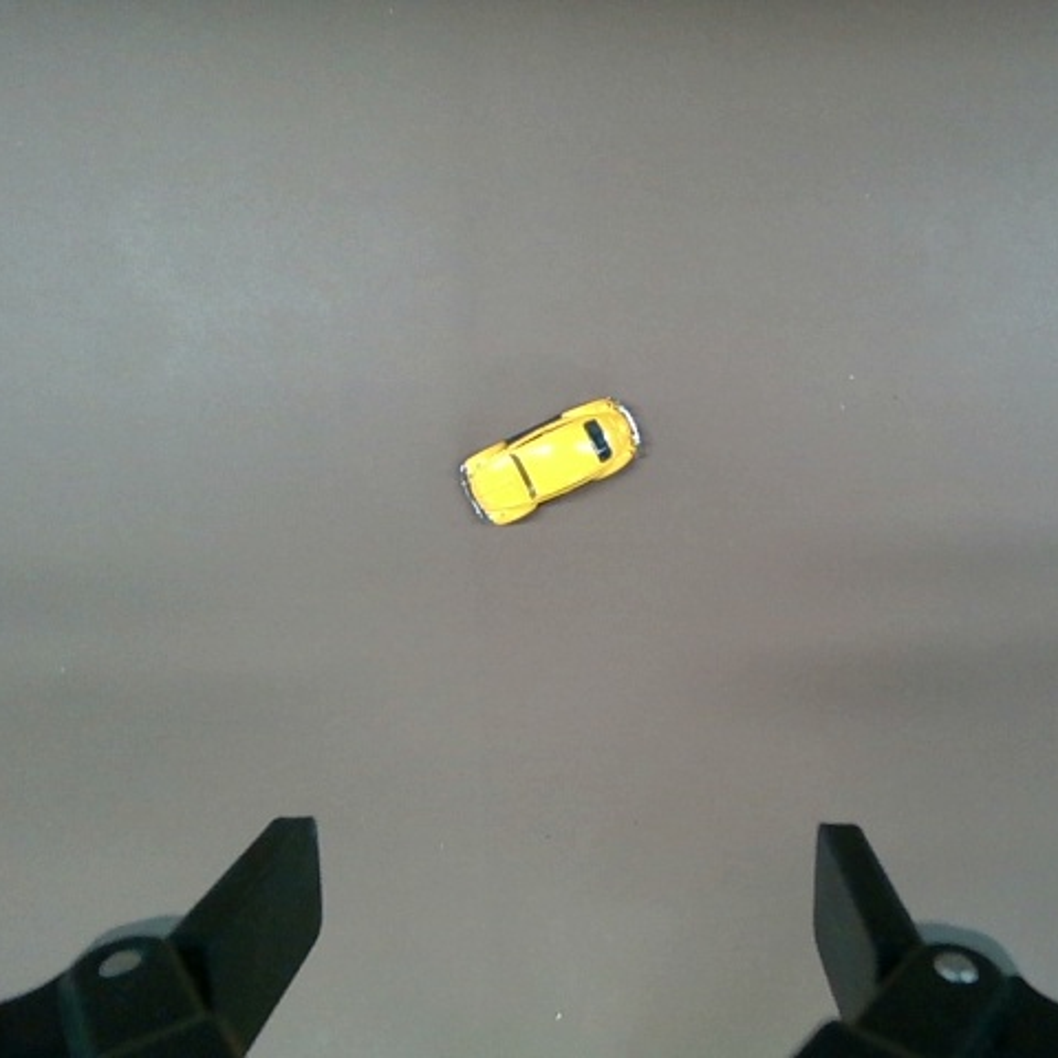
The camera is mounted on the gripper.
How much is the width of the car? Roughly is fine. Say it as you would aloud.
Two inches.
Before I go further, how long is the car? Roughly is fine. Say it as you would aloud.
Four inches.
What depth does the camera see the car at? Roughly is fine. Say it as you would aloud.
Twenty inches.
